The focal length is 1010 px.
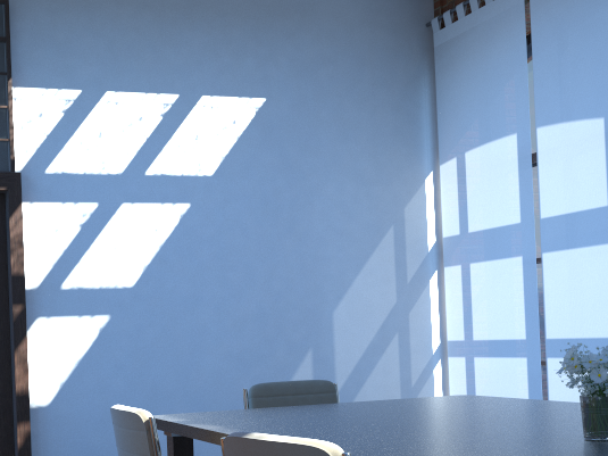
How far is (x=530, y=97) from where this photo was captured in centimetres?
857

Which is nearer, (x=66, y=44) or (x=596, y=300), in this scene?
(x=596, y=300)

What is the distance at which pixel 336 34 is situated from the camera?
8577 mm

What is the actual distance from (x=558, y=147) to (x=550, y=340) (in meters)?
1.37

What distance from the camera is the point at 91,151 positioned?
758 centimetres

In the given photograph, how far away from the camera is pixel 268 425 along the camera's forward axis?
4006 millimetres

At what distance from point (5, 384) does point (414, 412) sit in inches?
150

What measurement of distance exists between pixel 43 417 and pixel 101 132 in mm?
2191

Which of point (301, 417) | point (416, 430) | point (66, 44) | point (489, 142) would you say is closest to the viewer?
point (416, 430)

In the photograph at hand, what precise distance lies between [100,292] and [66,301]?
269 millimetres

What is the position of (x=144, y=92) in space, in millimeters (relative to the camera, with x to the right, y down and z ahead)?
(-1229, -1040, 7813)

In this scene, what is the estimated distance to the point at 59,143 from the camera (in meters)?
7.48

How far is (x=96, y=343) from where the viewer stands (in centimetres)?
742

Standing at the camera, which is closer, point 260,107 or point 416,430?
point 416,430

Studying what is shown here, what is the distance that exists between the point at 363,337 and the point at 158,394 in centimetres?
182

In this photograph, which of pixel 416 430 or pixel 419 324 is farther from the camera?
pixel 419 324

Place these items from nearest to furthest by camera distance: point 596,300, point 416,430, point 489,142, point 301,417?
point 416,430
point 301,417
point 596,300
point 489,142

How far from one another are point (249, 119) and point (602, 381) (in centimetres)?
545

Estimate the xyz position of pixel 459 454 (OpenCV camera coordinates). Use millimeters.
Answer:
(448, 651, 2904)

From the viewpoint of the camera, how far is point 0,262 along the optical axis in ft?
23.8

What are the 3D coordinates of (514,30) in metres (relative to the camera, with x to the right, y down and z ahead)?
(1.55, -1.46, 7.85)

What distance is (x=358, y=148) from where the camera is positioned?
8541mm

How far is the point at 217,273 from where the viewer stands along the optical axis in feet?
25.9
